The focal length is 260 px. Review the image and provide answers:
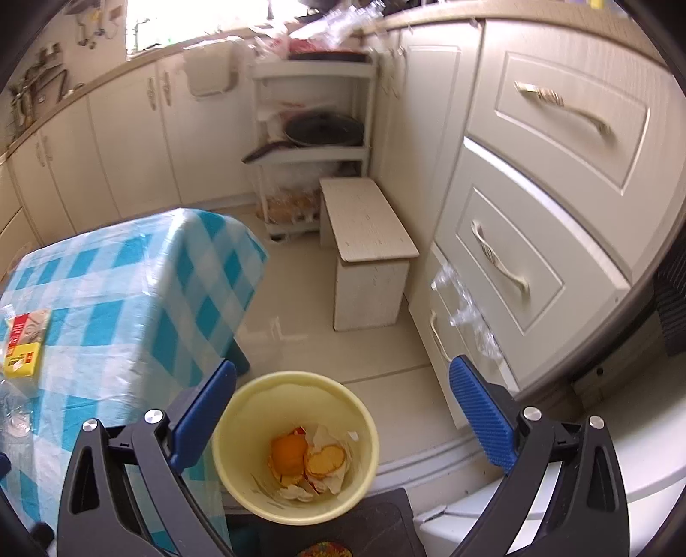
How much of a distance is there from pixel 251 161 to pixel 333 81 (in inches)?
17.68

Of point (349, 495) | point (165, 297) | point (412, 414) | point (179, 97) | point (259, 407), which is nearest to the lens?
point (165, 297)

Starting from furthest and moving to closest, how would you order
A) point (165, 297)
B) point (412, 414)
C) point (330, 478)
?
point (412, 414), point (330, 478), point (165, 297)

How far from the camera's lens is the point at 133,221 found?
0.294 meters

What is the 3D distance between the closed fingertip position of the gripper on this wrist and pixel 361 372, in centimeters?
52.7

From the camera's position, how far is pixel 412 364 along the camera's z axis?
64.5cm

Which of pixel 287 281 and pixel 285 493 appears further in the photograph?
pixel 287 281

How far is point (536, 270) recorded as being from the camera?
0.257 m

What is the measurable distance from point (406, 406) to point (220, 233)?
54.2 centimetres

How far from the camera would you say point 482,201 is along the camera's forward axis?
1.114 feet

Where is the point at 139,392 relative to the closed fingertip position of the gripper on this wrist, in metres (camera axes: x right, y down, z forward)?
(-0.169, 0.051, 0.028)

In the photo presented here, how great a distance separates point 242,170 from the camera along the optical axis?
3.036 feet

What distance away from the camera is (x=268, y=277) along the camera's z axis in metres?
0.816

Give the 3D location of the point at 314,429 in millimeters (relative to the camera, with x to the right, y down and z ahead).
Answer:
(-58, 289, 478)

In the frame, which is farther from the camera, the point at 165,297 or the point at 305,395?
the point at 305,395

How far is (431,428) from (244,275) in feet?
1.761

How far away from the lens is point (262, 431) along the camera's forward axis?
408 millimetres

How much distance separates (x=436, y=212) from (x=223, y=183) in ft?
2.829

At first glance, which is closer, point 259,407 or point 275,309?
point 259,407

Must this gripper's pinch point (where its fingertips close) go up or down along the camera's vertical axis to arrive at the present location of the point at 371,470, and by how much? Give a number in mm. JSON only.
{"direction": "down", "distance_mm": 185}

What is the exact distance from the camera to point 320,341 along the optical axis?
2.224 ft

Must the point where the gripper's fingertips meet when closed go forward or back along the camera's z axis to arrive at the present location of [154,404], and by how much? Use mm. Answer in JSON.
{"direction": "forward", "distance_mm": 48}

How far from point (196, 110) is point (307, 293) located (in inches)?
31.17

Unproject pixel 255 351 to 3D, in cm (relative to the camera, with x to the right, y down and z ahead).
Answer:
(-22.6, 16.6, 64.4)

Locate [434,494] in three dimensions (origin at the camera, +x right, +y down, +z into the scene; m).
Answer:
(0.200, 0.455, 0.420)

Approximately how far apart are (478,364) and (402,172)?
46.9 centimetres

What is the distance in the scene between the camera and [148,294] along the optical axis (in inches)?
8.42
